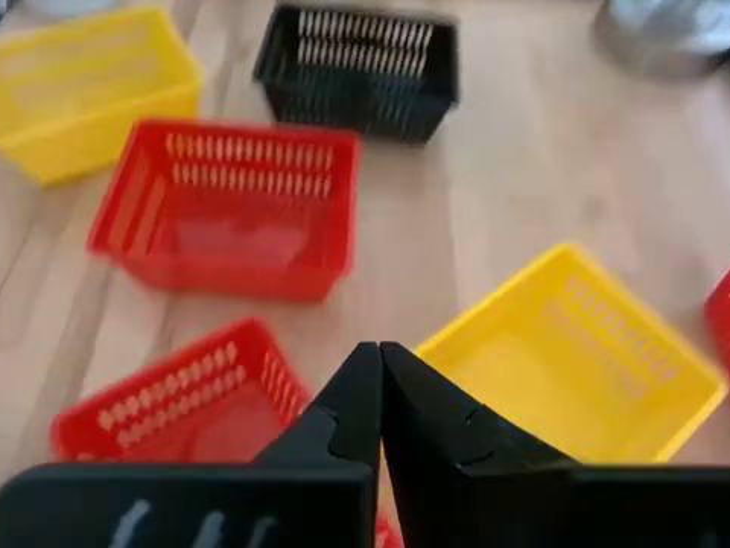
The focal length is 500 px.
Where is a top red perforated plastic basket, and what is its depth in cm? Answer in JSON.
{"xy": [227, 213], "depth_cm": 36.3}
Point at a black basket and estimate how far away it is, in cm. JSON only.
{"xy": [355, 70], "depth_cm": 44.3}
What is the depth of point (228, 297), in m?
0.33
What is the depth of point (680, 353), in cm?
26.3
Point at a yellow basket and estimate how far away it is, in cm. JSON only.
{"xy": [558, 352], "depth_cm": 31.9}
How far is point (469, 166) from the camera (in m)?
0.40
